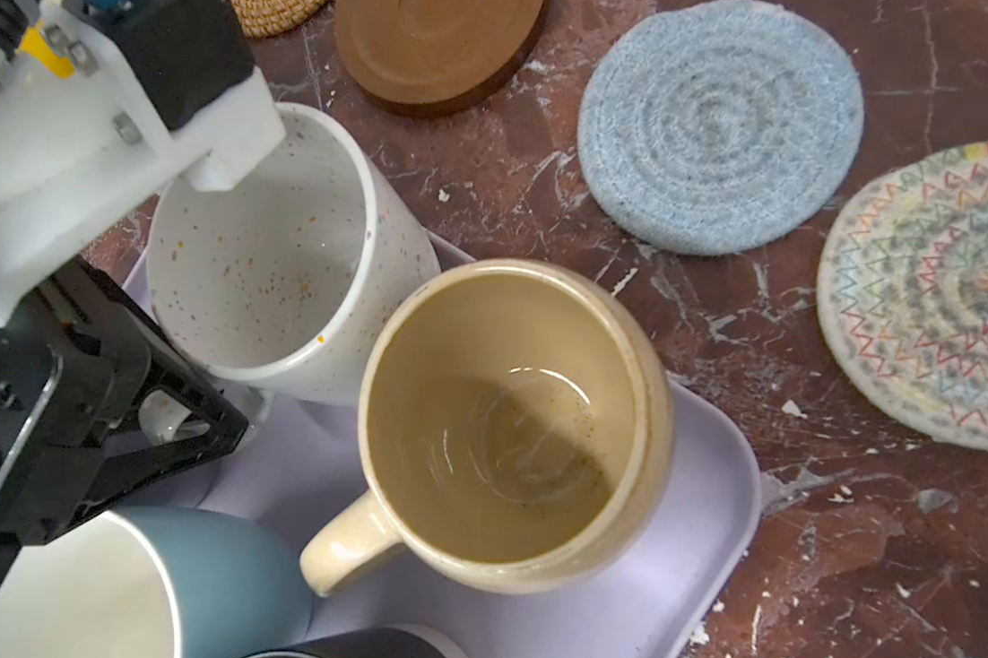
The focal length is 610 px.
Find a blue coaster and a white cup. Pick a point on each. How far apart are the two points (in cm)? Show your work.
Blue coaster: at (724, 101), depth ≈ 25.1 cm
White cup: at (240, 255), depth ≈ 25.2 cm
Offset in the image plane ≈ 21.0 cm
Depth offset = 25.2 - 25.1 = 0.1 cm
Straight-line distance = √(offset in the image plane² + depth offset²) = √(21.0² + 0.1²) = 21.0 cm
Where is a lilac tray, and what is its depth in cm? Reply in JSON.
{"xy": [575, 651], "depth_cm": 23.9}
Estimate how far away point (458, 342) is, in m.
0.21
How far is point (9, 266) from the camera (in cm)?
14.2
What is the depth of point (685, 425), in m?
0.24
